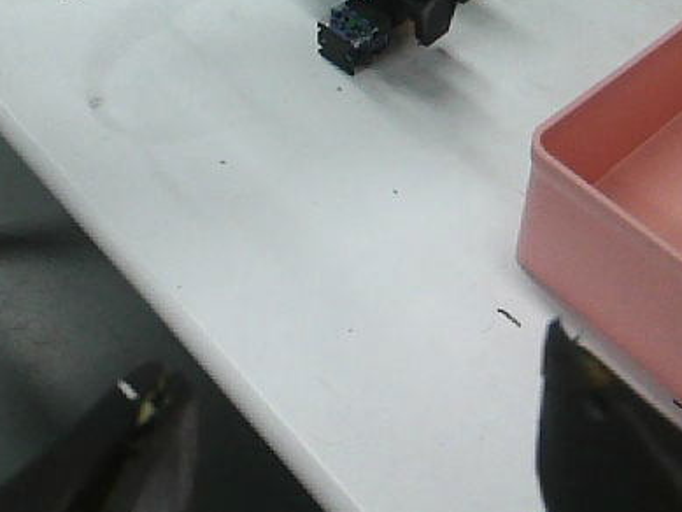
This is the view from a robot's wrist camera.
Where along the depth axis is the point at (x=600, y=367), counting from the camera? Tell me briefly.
The point at (x=600, y=367) lies at roughly 10.6 centimeters from the camera.
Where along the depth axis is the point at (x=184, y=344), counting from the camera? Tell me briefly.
The point at (x=184, y=344) lies at roughly 47.1 centimeters from the camera.
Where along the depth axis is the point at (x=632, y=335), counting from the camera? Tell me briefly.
The point at (x=632, y=335) lies at roughly 44.6 centimeters from the camera.
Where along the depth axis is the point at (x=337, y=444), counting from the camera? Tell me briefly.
The point at (x=337, y=444) lies at roughly 43.4 centimeters from the camera.
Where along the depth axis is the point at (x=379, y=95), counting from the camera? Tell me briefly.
The point at (x=379, y=95) lies at roughly 56.0 centimeters from the camera.
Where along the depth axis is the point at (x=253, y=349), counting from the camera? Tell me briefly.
The point at (x=253, y=349) lies at roughly 46.0 centimeters from the camera.
